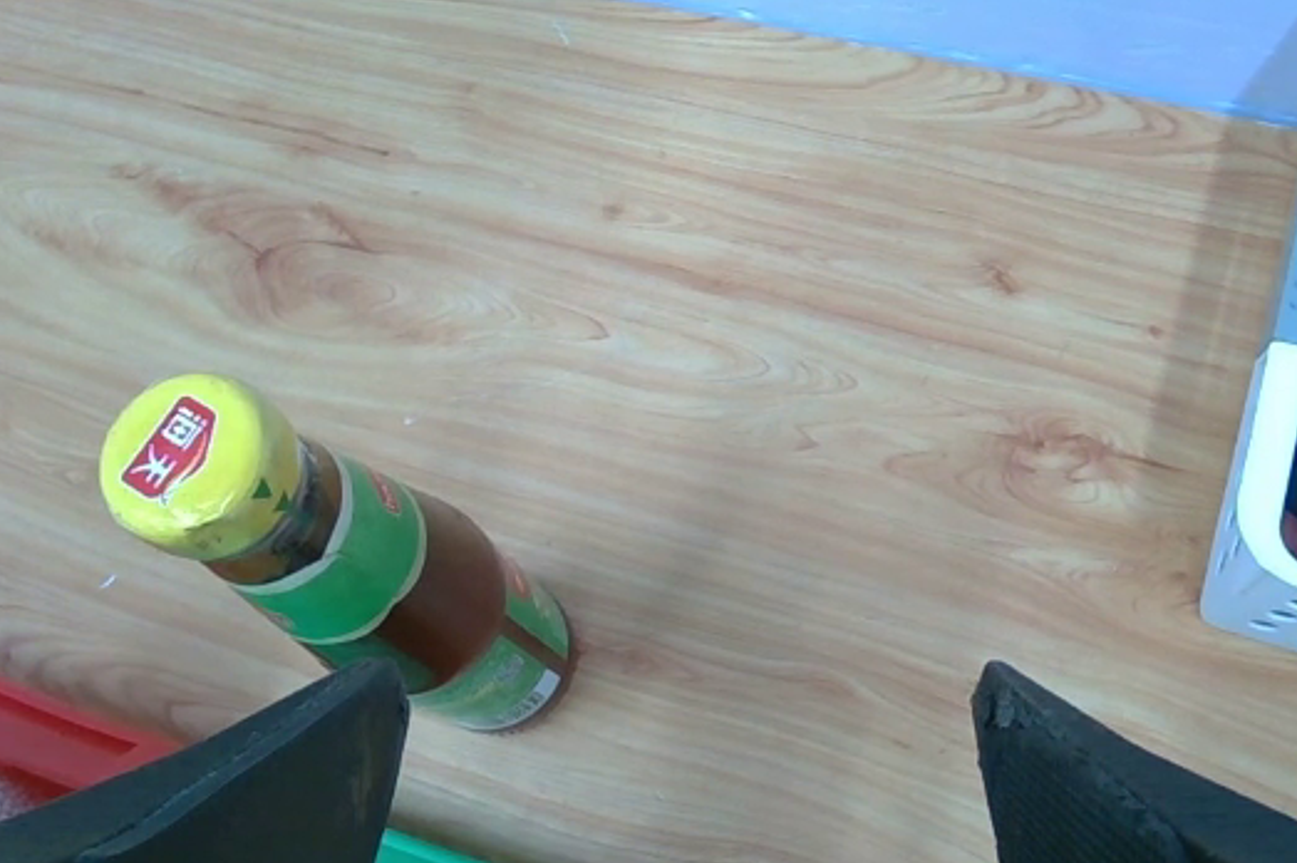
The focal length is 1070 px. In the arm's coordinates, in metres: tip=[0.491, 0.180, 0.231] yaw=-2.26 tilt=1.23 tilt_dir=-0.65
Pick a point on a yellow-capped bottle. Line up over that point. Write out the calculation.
Yellow-capped bottle: pixel (345, 551)
Going straight down, the gripper lands at: (770, 833)
Gap right in the picture ≈ -0.076 m
Gap up in the picture ≈ 0.041 m
Picture right, in the arm's axes = (cos(yaw), sin(yaw)) = (cos(-2.26), sin(-2.26)) = (-0.636, -0.772)
Picture up, in the arm's axes = (-sin(yaw), cos(yaw)) = (0.772, -0.636)
Move = gap right × picture right + gap up × picture up = -0.076 × (-0.636, -0.772) + 0.041 × (0.772, -0.636) = (0.080, 0.033) m
Goal = tip + move = (0.491, 0.180) + (0.080, 0.033) = (0.571, 0.213) m
Length of the move = √(0.080² + 0.033²) = 0.087 m
Lined up before the move (within 0.02 m)? 0.087 ≥ 0.02, so no
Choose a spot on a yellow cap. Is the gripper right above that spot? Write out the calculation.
Yellow cap: pixel (199, 452)
Going straight down, the gripper lands at: (770, 833)
Gap right in the picture ≈ -0.086 m
Gap up in the picture ≈ 0.047 m
Picture right, in the arm's axes = (cos(yaw), sin(yaw)) = (cos(-2.26), sin(-2.26)) = (-0.636, -0.772)
Picture up, in the arm's axes = (-sin(yaw), cos(yaw)) = (0.772, -0.636)
Move = gap right × picture right + gap up × picture up = -0.086 × (-0.636, -0.772) + 0.047 × (0.772, -0.636) = (0.091, 0.036) m
Goal = tip + move = (0.491, 0.180) + (0.091, 0.036) = (0.582, 0.216) m
Length of the move = √(0.091² + 0.036²) = 0.098 m
Lined up (within 0.02 m)? 0.098 ≥ 0.02, so no
